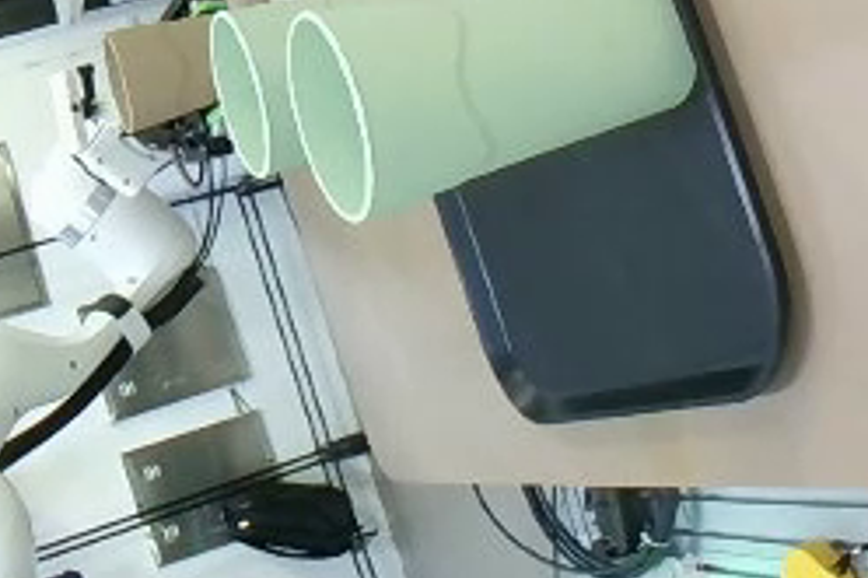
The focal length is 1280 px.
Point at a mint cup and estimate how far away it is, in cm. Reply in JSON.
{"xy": [428, 89], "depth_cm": 47.2}
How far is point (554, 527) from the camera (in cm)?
113.7
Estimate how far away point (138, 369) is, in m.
4.12
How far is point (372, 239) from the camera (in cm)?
101.4
